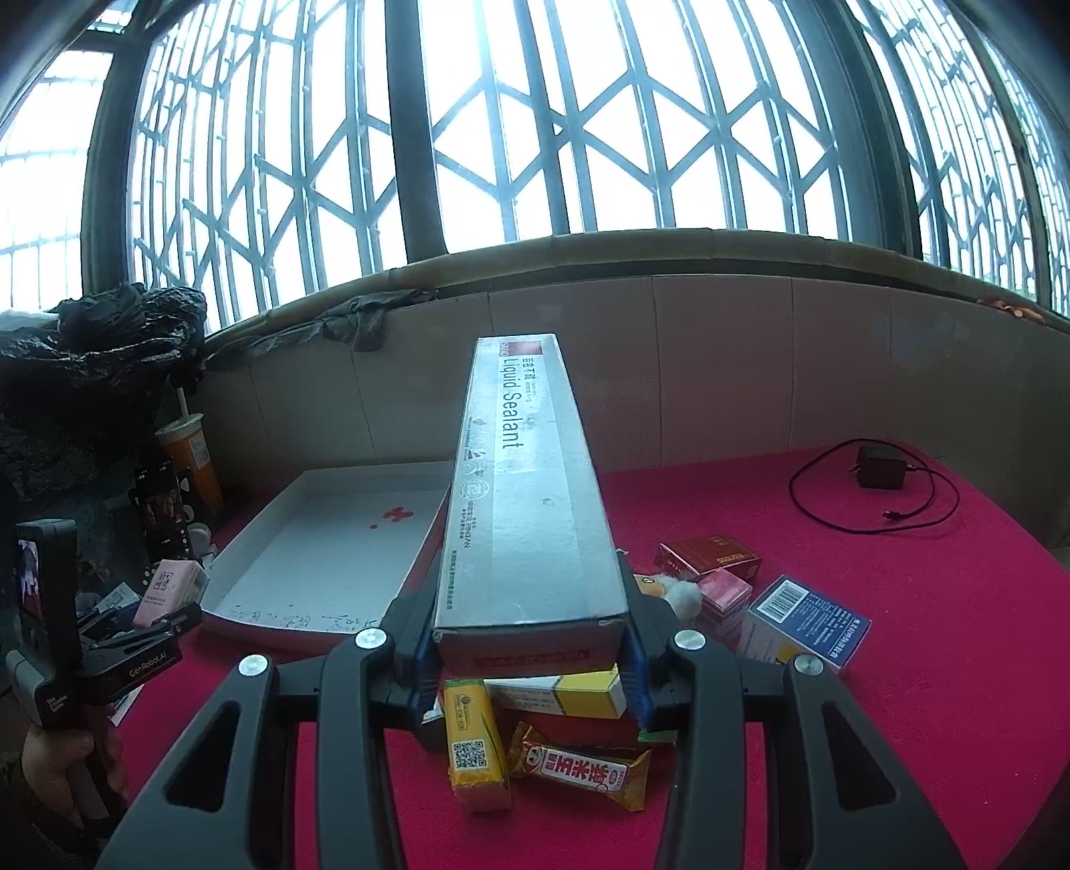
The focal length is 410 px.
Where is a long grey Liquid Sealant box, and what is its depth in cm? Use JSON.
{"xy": [529, 584], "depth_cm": 8.5}
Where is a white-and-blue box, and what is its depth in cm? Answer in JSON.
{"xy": [789, 620], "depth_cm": 20.8}
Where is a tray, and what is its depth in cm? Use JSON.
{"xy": [313, 572], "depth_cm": 39.7}
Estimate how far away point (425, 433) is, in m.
0.544
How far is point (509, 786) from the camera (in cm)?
16.9
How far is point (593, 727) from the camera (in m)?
0.187
